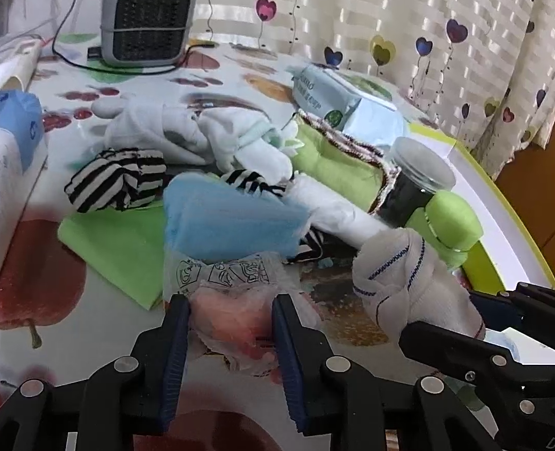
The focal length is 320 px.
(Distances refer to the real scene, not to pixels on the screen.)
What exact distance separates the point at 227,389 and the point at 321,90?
319 millimetres

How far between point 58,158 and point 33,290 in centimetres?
12.3

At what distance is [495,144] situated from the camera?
0.880 meters

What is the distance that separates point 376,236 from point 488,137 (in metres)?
1.063

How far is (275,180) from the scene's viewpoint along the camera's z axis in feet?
0.754

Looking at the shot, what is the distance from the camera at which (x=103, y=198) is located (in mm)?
159

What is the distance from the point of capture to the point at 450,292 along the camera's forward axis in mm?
130

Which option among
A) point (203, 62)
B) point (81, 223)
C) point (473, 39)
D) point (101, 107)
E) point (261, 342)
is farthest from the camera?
point (473, 39)

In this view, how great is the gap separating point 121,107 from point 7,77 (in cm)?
9.1

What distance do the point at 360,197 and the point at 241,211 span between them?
0.447 feet

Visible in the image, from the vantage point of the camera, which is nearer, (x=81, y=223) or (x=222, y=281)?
(x=222, y=281)

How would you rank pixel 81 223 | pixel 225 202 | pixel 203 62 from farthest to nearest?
pixel 203 62, pixel 81 223, pixel 225 202

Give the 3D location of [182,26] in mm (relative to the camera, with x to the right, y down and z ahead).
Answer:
(-112, -257, 337)

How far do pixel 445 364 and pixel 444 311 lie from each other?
0.078ft

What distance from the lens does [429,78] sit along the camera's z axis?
2.400ft

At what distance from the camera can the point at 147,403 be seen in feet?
0.210

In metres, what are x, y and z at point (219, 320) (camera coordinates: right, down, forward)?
(-0.020, 0.034, 0.110)

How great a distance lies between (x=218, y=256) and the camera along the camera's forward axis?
139 millimetres

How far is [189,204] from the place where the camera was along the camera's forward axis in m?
0.138

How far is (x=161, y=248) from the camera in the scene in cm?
18.0

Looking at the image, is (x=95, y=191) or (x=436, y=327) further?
(x=95, y=191)

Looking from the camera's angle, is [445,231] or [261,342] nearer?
[261,342]

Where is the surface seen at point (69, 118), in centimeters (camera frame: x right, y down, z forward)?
(-19.7, -10.5, 24.5)
